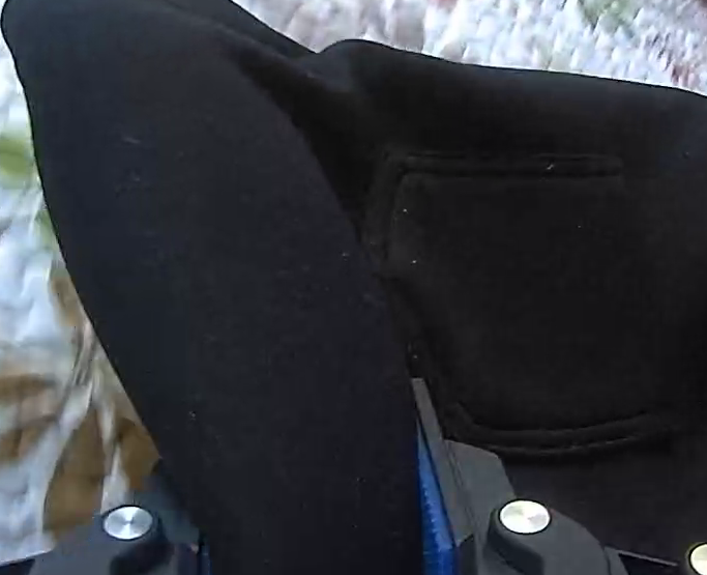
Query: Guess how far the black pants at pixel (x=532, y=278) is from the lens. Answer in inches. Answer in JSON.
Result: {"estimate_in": 7.3}
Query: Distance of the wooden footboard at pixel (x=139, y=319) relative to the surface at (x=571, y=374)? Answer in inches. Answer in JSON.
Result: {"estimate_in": null}
